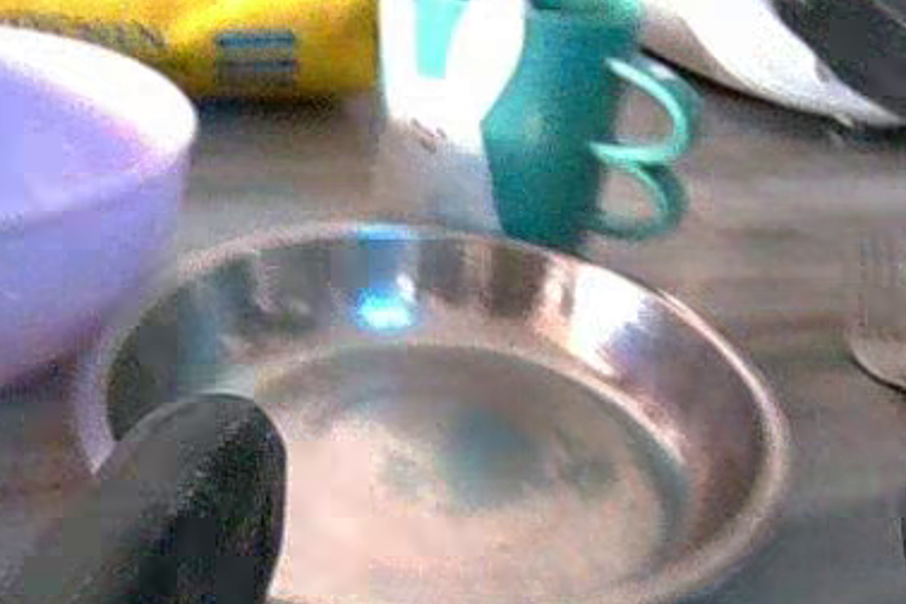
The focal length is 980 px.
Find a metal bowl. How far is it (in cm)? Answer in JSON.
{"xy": [535, 451], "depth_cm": 24.7}
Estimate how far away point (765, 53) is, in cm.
50.8
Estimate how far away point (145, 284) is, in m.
0.231
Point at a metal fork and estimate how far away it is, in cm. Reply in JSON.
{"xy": [883, 348], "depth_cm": 32.4}
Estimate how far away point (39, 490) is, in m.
0.210
